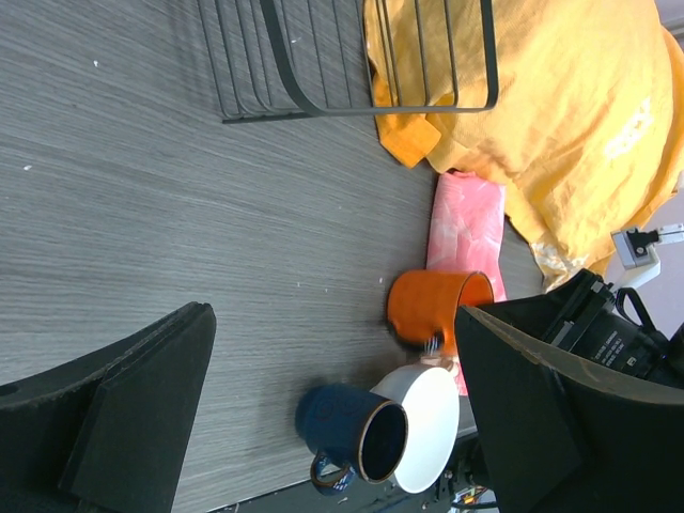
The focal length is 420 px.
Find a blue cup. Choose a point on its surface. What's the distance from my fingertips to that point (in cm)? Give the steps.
Where the fingertips would meet: at (333, 310), depth ≈ 14.9 cm
Blue cup: at (355, 430), depth ≈ 31.5 cm
Ahead = object depth - fingertip depth = 31.5 - 14.9 = 16.6 cm
Right of the fingertips ≈ 1.3 cm
Down from the fingertips ≈ 11.1 cm
Straight-line distance = √(ahead² + right² + down²) = √(16.6² + 1.3² + 11.1²) = 20.0 cm
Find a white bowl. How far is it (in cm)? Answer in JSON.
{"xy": [423, 389], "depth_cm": 40.0}
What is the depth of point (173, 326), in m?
0.114
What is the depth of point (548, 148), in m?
0.556
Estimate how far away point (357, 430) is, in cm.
31.4
